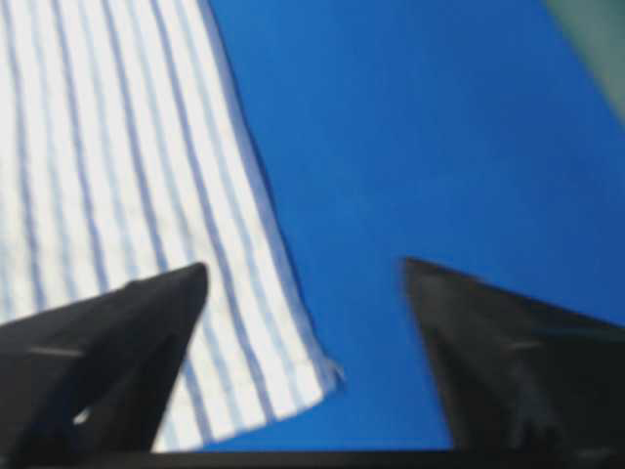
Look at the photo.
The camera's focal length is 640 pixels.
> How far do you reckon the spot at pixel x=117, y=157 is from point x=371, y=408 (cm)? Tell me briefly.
About 17.8 cm.
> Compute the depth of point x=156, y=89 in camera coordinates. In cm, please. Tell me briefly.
Point x=156, y=89 sits about 34.8 cm away.
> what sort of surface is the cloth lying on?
a flat blue surface
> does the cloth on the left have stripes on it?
yes, it does
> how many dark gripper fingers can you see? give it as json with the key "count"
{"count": 2}
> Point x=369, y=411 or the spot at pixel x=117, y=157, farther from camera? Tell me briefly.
The spot at pixel x=117, y=157 is the more distant one.
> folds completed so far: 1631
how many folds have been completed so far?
1631 folds
